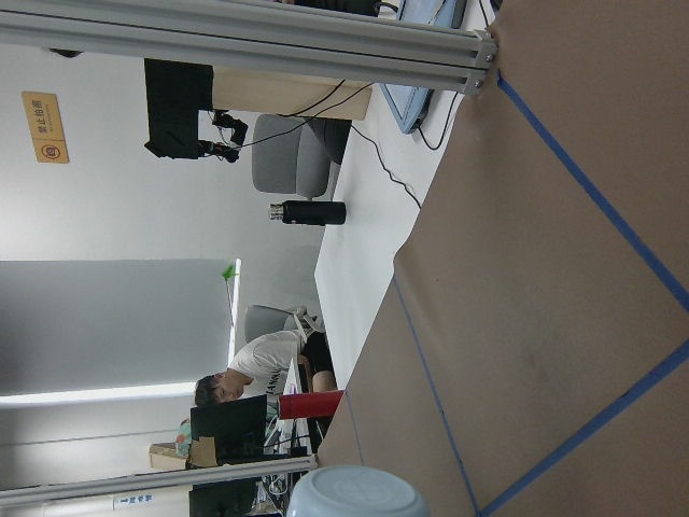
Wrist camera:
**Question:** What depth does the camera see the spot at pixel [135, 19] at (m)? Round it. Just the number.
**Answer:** 0.47

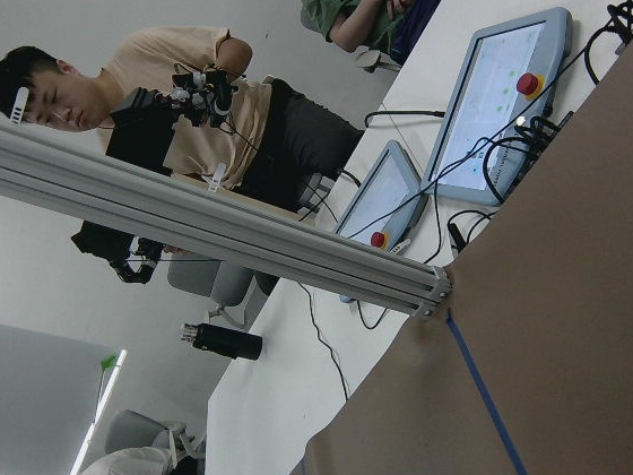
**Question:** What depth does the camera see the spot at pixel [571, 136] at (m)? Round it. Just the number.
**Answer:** 0.54

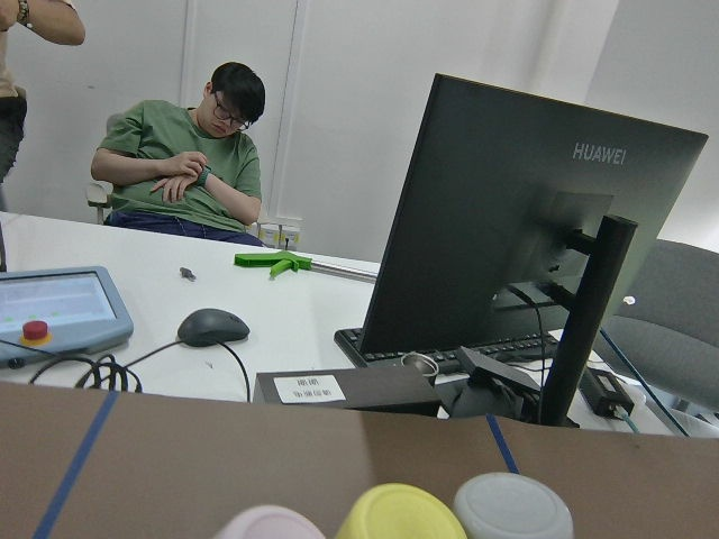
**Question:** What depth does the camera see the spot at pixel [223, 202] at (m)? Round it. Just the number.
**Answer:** 1.74

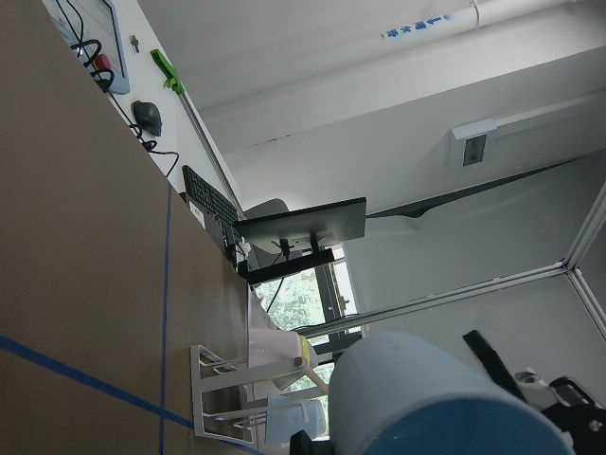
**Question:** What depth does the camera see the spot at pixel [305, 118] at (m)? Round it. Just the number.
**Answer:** 2.42

